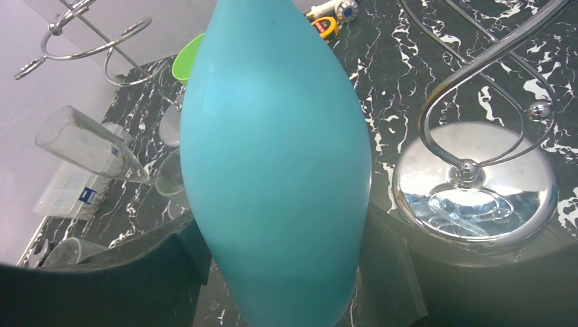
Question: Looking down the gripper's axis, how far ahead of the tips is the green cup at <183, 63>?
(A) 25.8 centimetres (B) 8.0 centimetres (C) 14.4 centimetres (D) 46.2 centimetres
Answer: (A)

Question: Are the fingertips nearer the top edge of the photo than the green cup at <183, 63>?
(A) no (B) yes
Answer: (A)

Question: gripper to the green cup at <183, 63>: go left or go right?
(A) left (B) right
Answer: (A)

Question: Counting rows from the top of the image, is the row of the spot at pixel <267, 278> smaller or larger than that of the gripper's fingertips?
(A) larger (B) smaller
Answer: (A)

